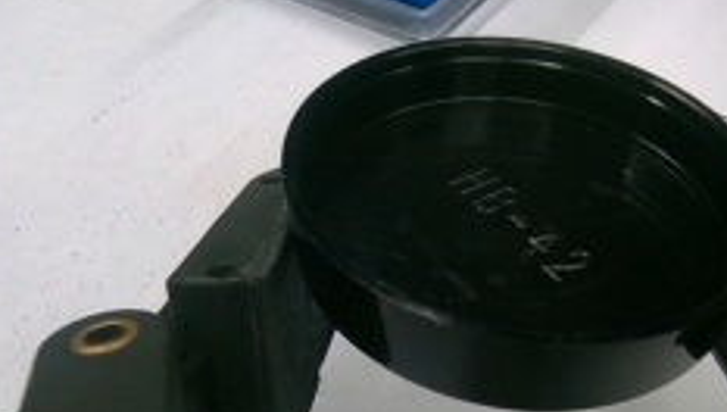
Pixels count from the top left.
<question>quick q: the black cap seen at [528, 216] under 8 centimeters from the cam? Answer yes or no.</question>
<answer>no</answer>
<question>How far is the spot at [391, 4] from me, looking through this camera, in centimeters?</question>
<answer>21.5</answer>
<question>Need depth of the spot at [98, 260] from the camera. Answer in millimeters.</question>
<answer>185</answer>
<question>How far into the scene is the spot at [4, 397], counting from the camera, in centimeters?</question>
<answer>16.3</answer>
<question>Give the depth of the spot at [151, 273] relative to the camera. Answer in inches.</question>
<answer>7.0</answer>
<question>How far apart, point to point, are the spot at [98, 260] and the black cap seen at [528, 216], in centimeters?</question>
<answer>12.5</answer>
